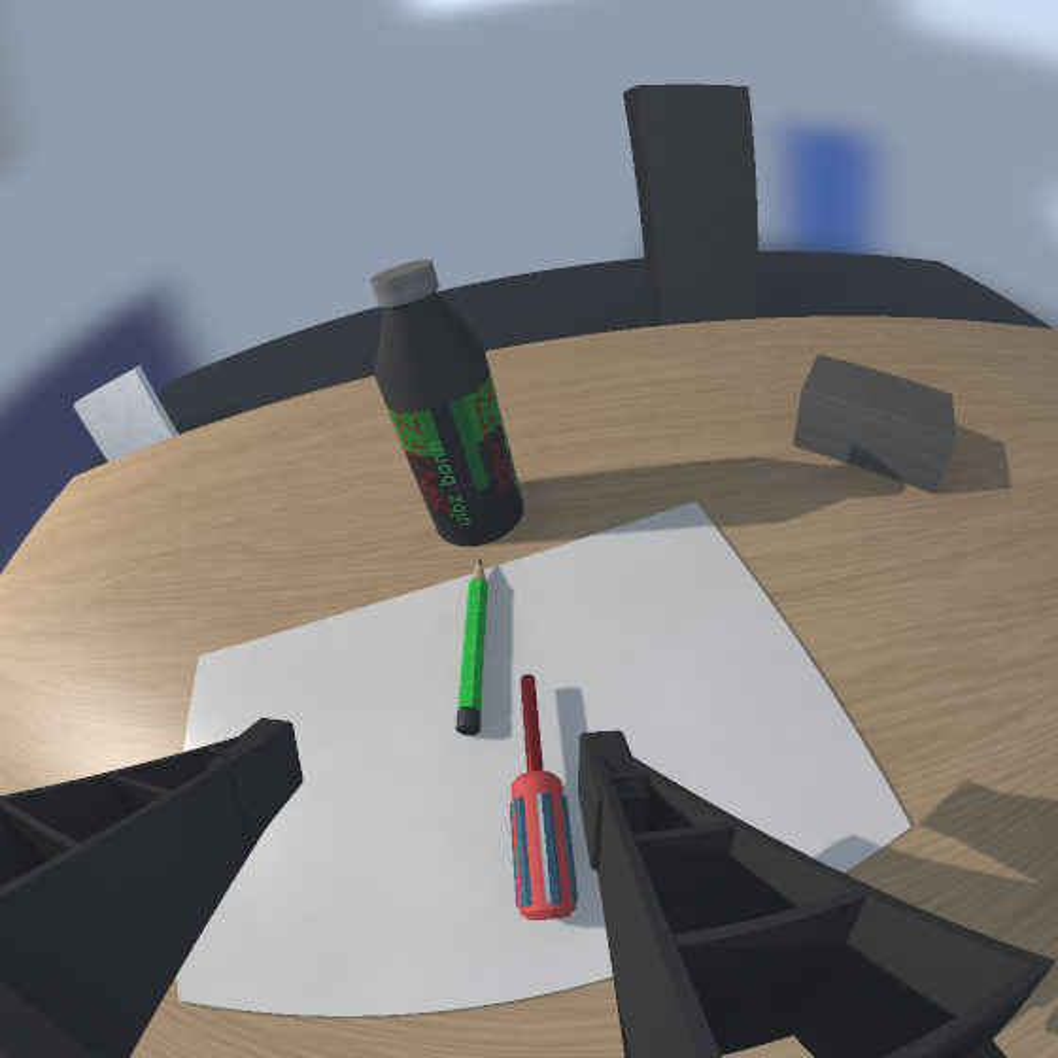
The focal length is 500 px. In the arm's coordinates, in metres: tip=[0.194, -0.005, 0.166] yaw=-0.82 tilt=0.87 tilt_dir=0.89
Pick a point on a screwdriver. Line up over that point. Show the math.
Screwdriver: at (541, 828)
Where the gripper would land, going straight down: (511, 836)
Offset right in the image: about 0.015 m
Offset up in the image: about -0.002 m
Image right, in the arm's axes = (cos(yaw), sin(yaw)) = (cos(-0.82), sin(-0.82)) = (0.682, -0.731)
Image up, in the arm's axes = (-sin(yaw), cos(yaw)) = (0.731, 0.682)
Move = offset right * image right + offset up * image up = 0.015 * (0.682, -0.731) + (-0.002) * (0.731, 0.682) = (0.009, -0.012) m
Target = tip + move = (0.194, -0.005) + (0.009, -0.012) = (0.203, -0.017) m
Distance to move = sqrt(0.009^2 + (-0.012)^2) = 0.015 m
Lined up before moving (within 0.02 m)? 0.015 < 0.02, so yes
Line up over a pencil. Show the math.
Pencil: at (473, 656)
Where the gripper would land, going straight down: (511, 836)
Offset right in the image: about -0.016 m
Offset up in the image: about 0.080 m
Image right, in the arm's axes = (cos(yaw), sin(yaw)) = (cos(-0.82), sin(-0.82)) = (0.682, -0.731)
Image up, in the arm's axes = (-sin(yaw), cos(yaw)) = (0.731, 0.682)
Move = offset right * image right + offset up * image up = -0.016 * (0.682, -0.731) + 0.080 * (0.731, 0.682) = (0.048, 0.066) m
Target = tip + move = (0.194, -0.005) + (0.048, 0.066) = (0.242, 0.061) m
Distance to move = sqrt(0.048^2 + 0.066^2) = 0.082 m
Lined up before moving (within 0.02 m)? 0.082 >= 0.02, so no
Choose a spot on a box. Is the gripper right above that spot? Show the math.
Box: at (877, 422)
Where the gripper would land, going straight down: (511, 836)
Offset right in the image: about 0.230 m
Offset up in the image: about 0.181 m
Image right, in the arm's axes = (cos(yaw), sin(yaw)) = (cos(-0.82), sin(-0.82)) = (0.682, -0.731)
Image up, in the arm's axes = (-sin(yaw), cos(yaw)) = (0.731, 0.682)
Move = offset right * image right + offset up * image up = 0.230 * (0.682, -0.731) + 0.181 * (0.731, 0.682) = (0.289, -0.045) m
Target = tip + move = (0.194, -0.005) + (0.289, -0.045) = (0.483, -0.050) m
Distance to move = sqrt(0.289^2 + (-0.045)^2) = 0.292 m
Lined up (within 0.02 m)? 0.292 >= 0.02, so no
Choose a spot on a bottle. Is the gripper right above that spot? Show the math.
Bottle: at (444, 409)
Where the gripper would land, going straight down: (511, 836)
Offset right in the image: about -0.014 m
Offset up in the image: about 0.162 m
Image right, in the arm's axes = (cos(yaw), sin(yaw)) = (cos(-0.82), sin(-0.82)) = (0.682, -0.731)
Image up, in the arm's axes = (-sin(yaw), cos(yaw)) = (0.731, 0.682)
Move = offset right * image right + offset up * image up = -0.014 * (0.682, -0.731) + 0.162 * (0.731, 0.682) = (0.109, 0.121) m
Target = tip + move = (0.194, -0.005) + (0.109, 0.121) = (0.303, 0.116) m
Distance to move = sqrt(0.109^2 + 0.121^2) = 0.163 m
Lined up (within 0.02 m)? 0.163 >= 0.02, so no
